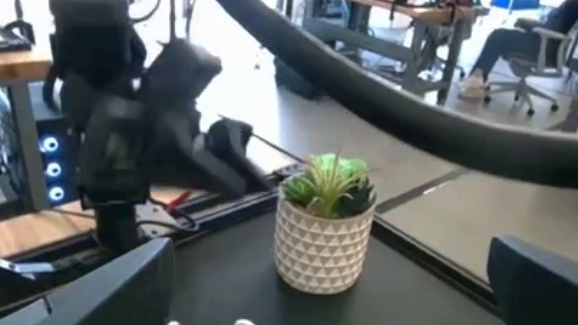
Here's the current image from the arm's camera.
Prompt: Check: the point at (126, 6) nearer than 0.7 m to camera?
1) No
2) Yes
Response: 2

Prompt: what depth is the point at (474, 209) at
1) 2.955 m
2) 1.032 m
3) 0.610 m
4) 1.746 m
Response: 1

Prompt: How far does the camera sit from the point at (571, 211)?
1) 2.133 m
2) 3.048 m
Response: 2

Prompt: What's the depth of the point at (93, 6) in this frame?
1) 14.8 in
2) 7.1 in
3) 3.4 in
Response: 1

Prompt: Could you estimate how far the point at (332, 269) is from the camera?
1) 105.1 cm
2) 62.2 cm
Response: 2

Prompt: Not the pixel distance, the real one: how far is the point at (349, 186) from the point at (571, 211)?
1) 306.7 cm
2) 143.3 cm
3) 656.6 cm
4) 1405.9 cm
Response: 1

